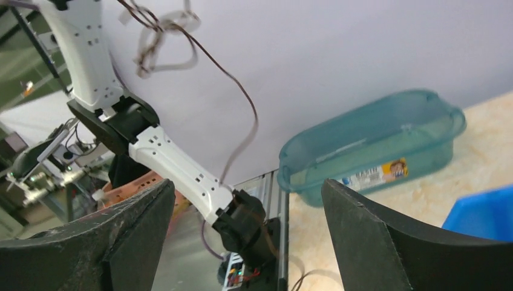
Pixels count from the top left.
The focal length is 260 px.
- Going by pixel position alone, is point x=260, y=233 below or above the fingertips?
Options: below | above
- below
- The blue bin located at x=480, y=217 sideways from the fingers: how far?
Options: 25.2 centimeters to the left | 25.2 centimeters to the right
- 25.2 centimeters to the right
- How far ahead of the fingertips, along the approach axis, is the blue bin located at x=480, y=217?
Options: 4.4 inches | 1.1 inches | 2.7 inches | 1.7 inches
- 1.7 inches
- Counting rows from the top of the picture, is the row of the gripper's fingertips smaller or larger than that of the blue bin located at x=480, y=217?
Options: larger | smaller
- smaller
